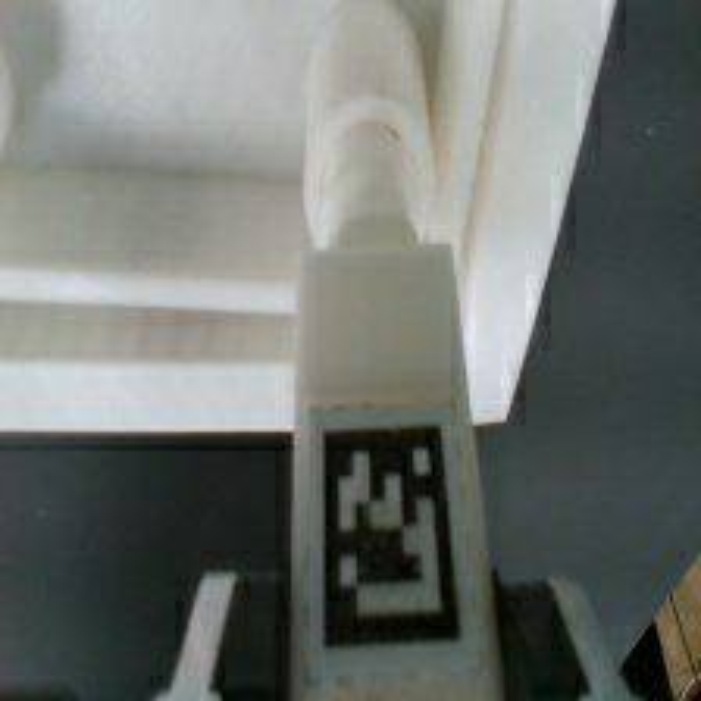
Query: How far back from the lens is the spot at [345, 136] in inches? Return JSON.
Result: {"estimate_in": 4.1}
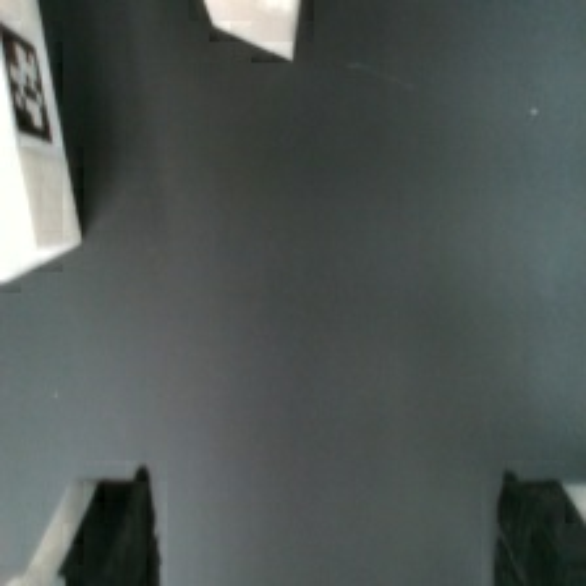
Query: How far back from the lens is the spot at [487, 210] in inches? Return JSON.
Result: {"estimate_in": 6.3}
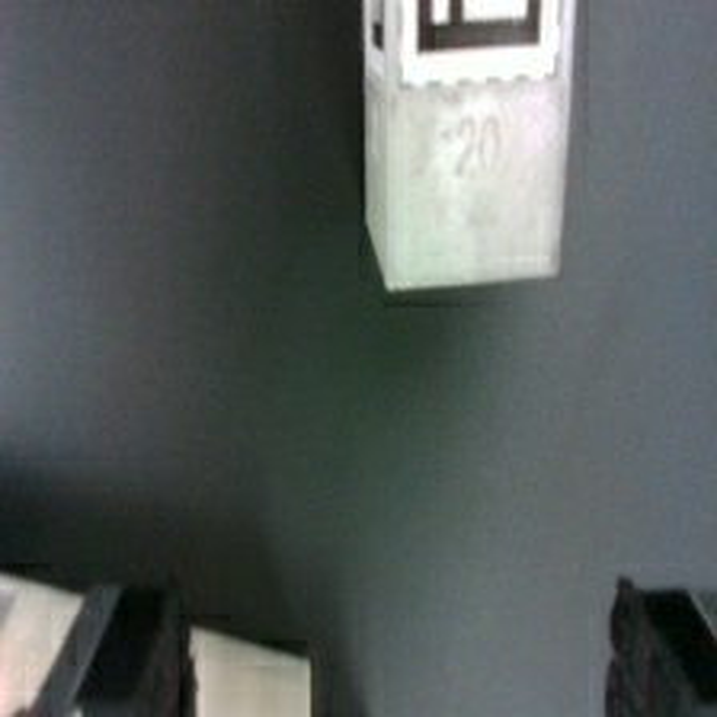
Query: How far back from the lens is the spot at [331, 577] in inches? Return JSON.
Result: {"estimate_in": 5.2}
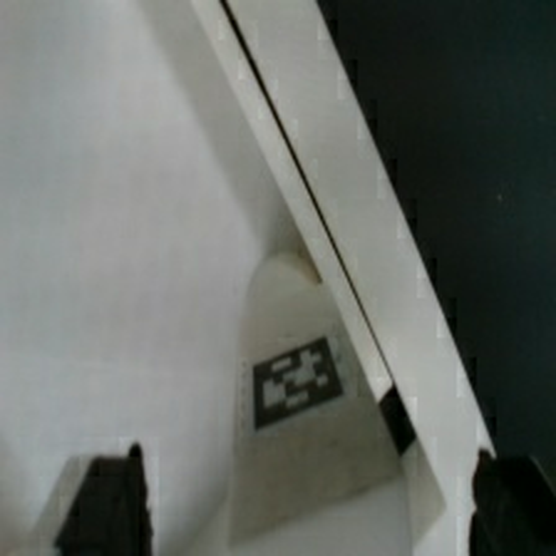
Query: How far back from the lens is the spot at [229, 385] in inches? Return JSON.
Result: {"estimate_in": 6.4}
